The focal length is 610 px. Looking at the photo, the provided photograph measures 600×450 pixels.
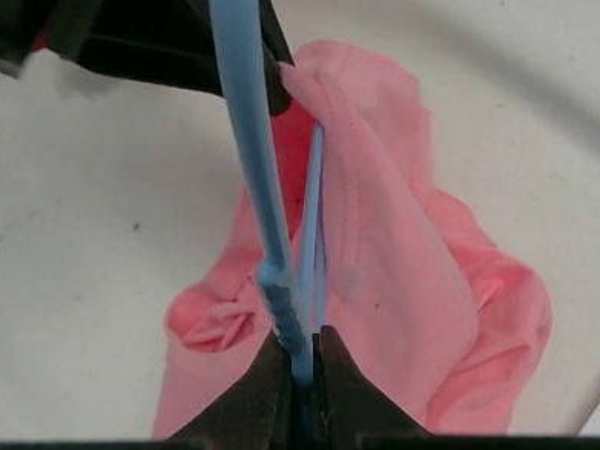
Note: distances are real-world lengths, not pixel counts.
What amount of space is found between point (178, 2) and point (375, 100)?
4.10 inches

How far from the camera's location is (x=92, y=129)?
497 millimetres

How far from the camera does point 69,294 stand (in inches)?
16.41

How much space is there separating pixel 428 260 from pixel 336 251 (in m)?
0.036

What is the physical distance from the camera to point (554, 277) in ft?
1.122

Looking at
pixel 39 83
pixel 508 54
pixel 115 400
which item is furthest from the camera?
pixel 39 83

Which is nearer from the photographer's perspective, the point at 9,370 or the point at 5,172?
the point at 9,370

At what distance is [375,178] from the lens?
22.7 cm

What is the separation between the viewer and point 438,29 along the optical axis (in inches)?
18.21

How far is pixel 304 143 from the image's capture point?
233mm

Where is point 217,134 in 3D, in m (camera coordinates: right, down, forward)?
(-0.063, -0.068, 0.461)

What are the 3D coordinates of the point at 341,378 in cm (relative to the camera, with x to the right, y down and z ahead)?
(0.7, 2.7, 10.5)

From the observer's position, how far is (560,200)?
366mm

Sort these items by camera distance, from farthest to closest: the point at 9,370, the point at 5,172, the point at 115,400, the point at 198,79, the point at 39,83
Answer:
the point at 39,83 → the point at 5,172 → the point at 9,370 → the point at 115,400 → the point at 198,79

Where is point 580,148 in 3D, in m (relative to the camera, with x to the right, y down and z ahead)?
(0.179, -0.049, 0.381)

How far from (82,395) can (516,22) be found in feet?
1.310

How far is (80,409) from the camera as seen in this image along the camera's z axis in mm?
370

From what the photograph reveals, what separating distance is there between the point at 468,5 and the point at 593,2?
0.089 metres

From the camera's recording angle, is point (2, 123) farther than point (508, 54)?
Yes

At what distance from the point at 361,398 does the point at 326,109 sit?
0.137 m

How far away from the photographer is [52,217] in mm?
457

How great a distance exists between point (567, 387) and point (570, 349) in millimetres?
21

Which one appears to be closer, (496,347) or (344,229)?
(344,229)
